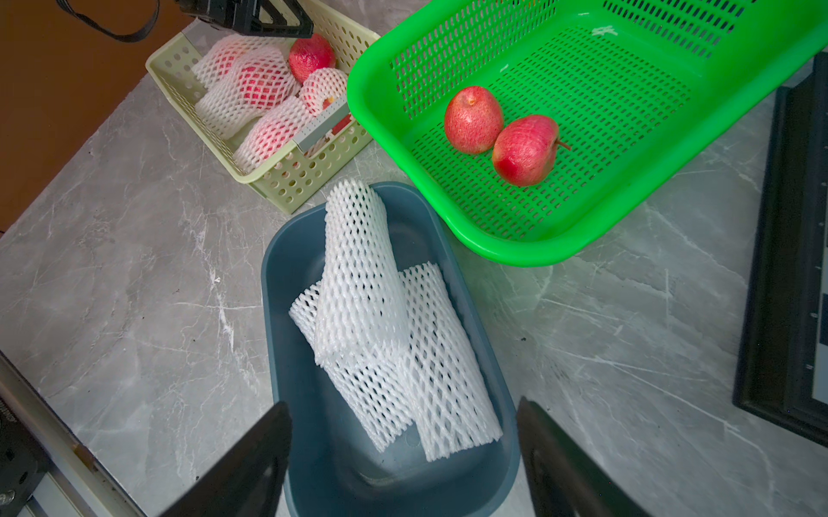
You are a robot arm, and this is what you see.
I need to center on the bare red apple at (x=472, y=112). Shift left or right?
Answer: right
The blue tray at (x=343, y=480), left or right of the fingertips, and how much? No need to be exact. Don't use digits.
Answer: left: fifty-three millimetres
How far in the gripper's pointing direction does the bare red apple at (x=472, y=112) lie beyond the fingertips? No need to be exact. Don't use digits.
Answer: two hundred fifty-seven millimetres
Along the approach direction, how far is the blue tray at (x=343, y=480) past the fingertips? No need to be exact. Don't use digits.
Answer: seventy-seven millimetres
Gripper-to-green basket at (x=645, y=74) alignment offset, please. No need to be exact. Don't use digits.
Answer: right: two hundred seventy-five millimetres, then up: one hundred ten millimetres
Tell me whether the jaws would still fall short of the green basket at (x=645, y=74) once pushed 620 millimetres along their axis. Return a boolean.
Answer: false
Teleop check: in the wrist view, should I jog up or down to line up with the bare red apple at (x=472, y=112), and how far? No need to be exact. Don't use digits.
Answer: up: seventy-five millimetres
